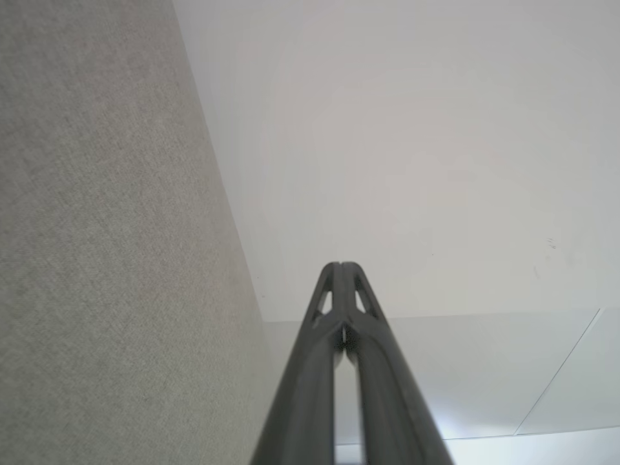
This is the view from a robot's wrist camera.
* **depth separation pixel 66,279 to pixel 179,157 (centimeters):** 12.7
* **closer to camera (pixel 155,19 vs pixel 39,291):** pixel 39,291
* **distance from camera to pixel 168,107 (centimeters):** 29.4
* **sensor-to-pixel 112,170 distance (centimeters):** 21.7
